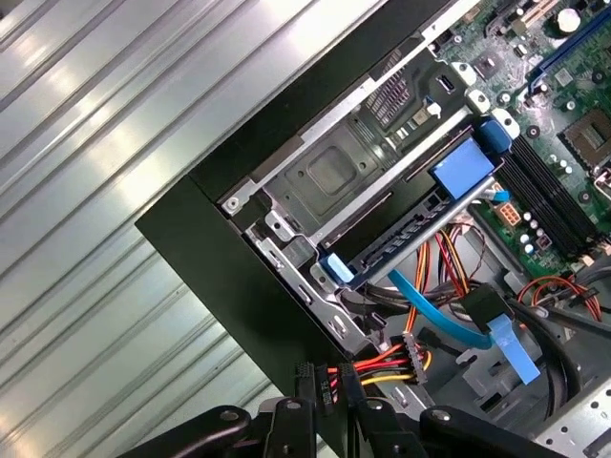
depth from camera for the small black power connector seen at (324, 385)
16.8cm from the camera.
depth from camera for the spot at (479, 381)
29.8cm from the camera.
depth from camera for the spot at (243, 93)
34.9cm from the camera.
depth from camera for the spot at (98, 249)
35.6cm from the camera.
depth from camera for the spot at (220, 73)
34.8cm from the camera.
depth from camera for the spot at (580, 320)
28.1cm from the camera.
